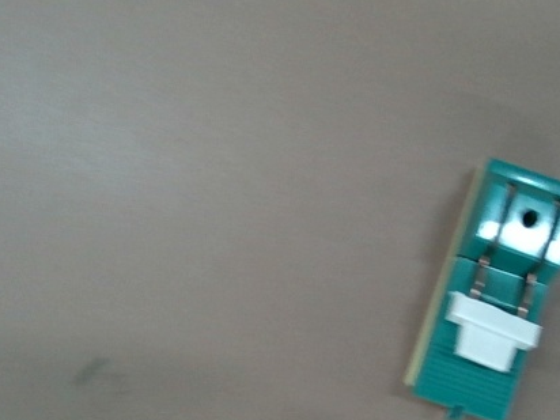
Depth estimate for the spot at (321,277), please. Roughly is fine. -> 27 cm.
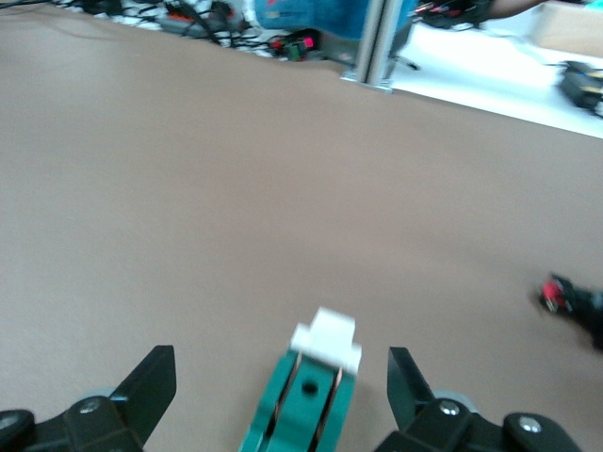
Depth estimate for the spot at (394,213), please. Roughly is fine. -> 36 cm.
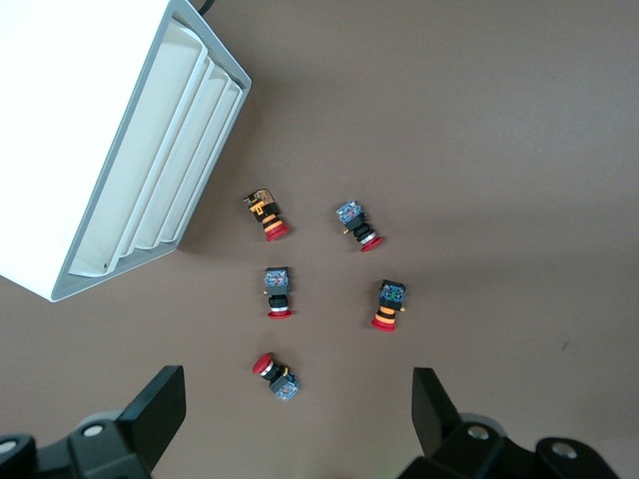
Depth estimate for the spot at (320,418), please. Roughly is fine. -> 66 cm.
